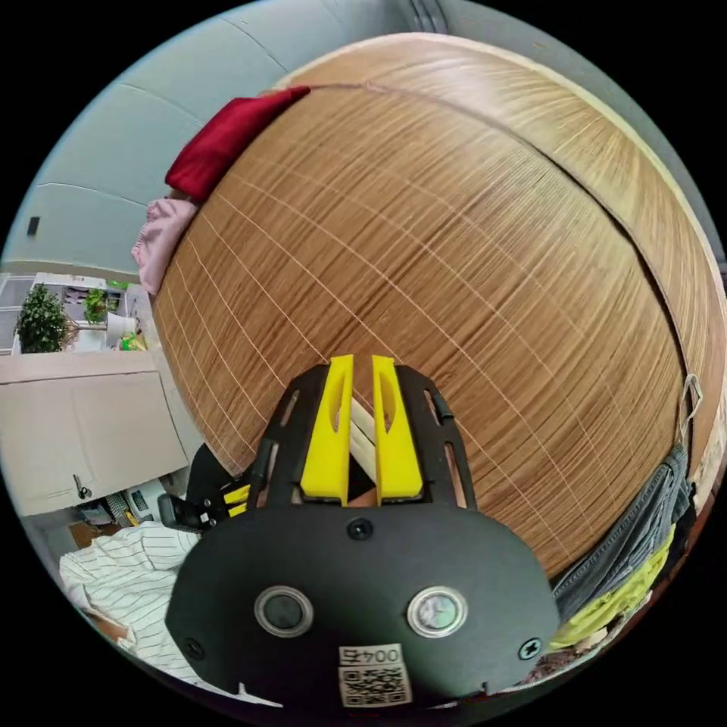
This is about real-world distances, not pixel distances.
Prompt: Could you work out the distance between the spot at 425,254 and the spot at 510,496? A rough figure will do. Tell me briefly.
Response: My estimate is 32 centimetres.

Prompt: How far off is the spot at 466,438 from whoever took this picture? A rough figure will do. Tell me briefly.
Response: 22 centimetres, roughly.

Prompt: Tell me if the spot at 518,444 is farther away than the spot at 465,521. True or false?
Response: true

